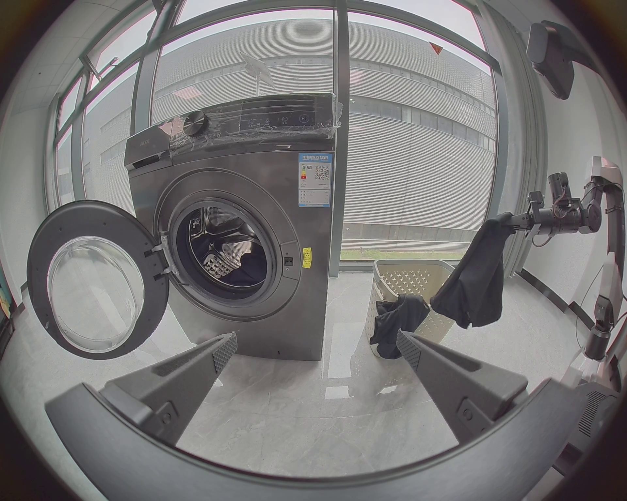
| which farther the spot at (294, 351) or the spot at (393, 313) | spot at (294, 351) |
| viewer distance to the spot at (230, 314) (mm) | 500 |
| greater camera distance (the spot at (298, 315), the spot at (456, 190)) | spot at (456, 190) |
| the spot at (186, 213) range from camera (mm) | 362 |
